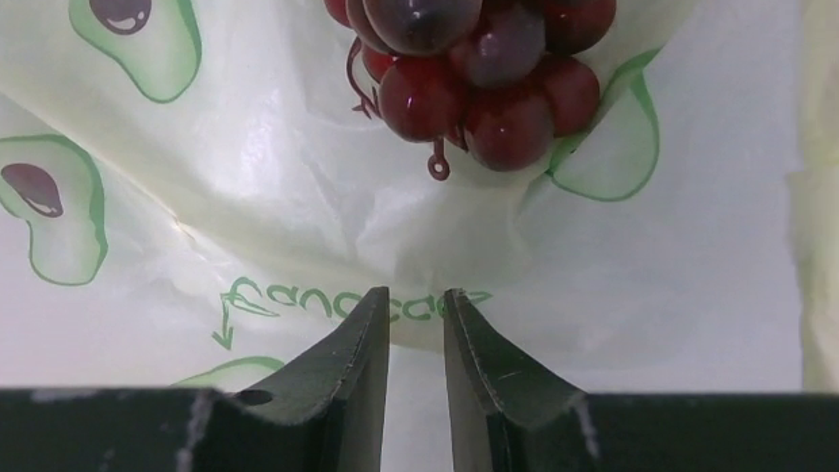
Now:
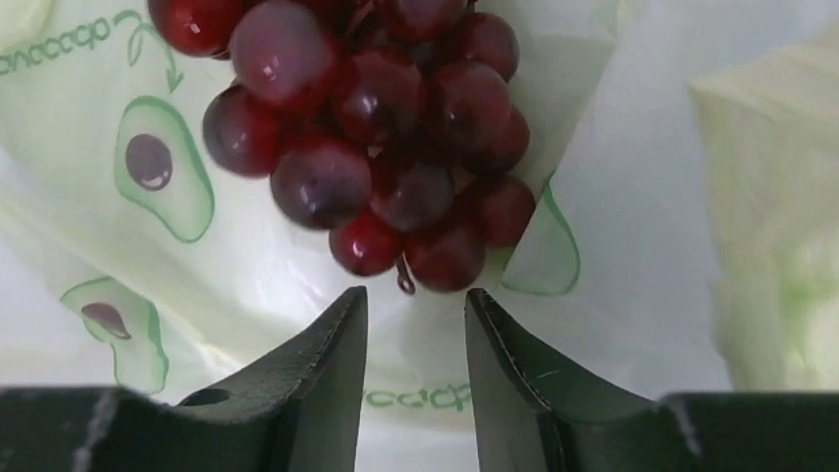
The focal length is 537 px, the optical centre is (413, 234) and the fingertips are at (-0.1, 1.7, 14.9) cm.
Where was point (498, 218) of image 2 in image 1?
[564, 103]
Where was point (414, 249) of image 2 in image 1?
[480, 114]
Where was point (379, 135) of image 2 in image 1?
out of view
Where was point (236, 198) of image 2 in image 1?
[232, 54]
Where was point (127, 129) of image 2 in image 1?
out of view
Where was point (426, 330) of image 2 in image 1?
[454, 226]
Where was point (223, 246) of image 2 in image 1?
[207, 112]
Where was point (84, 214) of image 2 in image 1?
[23, 49]
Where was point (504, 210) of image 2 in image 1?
[570, 96]
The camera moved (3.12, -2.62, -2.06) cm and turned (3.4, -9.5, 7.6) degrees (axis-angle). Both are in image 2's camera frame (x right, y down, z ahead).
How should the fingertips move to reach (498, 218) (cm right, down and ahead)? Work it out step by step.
In image 1: (564, 103)
Lens distortion: small
With the camera's turn undone = (564, 103) rotated by (-3.4, 9.5, -7.6) degrees = (645, 104)
Parallax in x = 645 - 498 = 147 px
Pixels from centre = 645 - 413 = 232 px
Depth = (focal length * move right - pixels from centre * move ahead) / parallax = (537 * 3.12 - 232 * (-2.06)) / 147 = (1675.44 - (-477.92)) / 147 = 2153.36 / 147 = 14.6 cm
Right of the camera = (x - centre x) * depth / focal length = (498 - 413) * 14.6 / 537 = 2.3 cm
Down from the camera = (y - centre y) * depth / focal length = (218 - 234) * 14.6 / 537 = -0.4 cm
From the fingertips = (right, down, depth) - fingertips = (2.3, -0.4, 14.6) - (-0.1, 1.7, 14.9) = (2.4, -2.1, -0.3) cm
Would the fingertips close on that exact spot? maybe
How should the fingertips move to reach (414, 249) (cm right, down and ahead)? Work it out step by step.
In image 1: (480, 114)
Lens distortion: small
With the camera's turn undone = (480, 114) rotated by (-3.4, 9.5, -7.6) degrees = (557, 130)
Parallax in x = 557 - 414 = 143 px
Pixels from centre = 557 - 413 = 144 px
Depth = (focal length * move right - pixels from centre * move ahead) / parallax = (537 * 3.12 - 144 * (-2.06)) / 143 = (1675.44 - (-296.64)) / 143 = 1972.08 / 143 = 13.8 cm
Right of the camera = (x - centre x) * depth / focal length = (414 - 413) * 13.8 / 537 = 0.0 cm
Down from the camera = (y - centre y) * depth / focal length = (249 - 234) * 13.8 / 537 = 0.4 cm
From the fingertips = (right, down, depth) - fingertips = (0.0, 0.4, 13.8) - (-0.1, 1.7, 14.9) = (0.1, -1.3, -1.1) cm
Would the fingertips close on that exact spot? maybe
